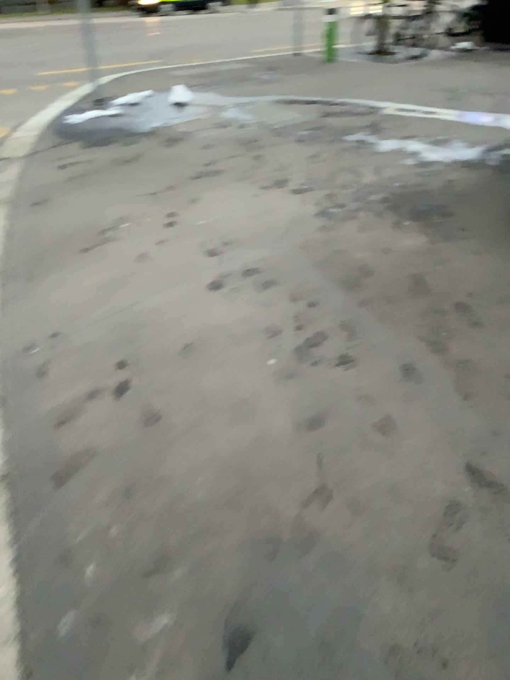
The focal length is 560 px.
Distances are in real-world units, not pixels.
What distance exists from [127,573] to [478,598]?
897mm

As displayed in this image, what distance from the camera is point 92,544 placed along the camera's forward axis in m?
1.56

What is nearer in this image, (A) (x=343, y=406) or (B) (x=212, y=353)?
(A) (x=343, y=406)

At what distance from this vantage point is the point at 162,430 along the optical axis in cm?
194

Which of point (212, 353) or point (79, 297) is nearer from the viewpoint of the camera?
point (212, 353)

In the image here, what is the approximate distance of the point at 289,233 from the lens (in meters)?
3.36

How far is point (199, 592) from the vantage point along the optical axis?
1.43m

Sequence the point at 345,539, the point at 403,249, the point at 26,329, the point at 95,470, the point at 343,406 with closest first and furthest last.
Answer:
the point at 345,539
the point at 95,470
the point at 343,406
the point at 26,329
the point at 403,249

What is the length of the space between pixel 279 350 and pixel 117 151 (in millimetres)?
3315

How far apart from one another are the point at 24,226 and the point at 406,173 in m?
2.82

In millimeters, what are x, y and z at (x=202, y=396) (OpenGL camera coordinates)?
(-194, -236, -2094)

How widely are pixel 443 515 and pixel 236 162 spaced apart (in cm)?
365

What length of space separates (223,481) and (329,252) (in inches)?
68.5

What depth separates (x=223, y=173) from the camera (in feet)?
14.4

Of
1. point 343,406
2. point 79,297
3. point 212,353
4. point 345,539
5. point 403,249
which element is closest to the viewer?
point 345,539

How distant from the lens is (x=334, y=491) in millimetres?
1702

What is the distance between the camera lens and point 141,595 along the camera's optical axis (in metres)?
1.43

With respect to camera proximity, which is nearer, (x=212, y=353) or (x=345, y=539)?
(x=345, y=539)

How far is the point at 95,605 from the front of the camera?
1409 millimetres

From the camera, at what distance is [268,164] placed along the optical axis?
4566 millimetres

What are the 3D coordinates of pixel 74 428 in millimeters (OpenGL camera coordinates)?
(-627, -332, -1958)

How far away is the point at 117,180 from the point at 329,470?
319 cm

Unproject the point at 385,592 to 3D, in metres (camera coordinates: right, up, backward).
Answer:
(0.33, -0.66, -1.42)
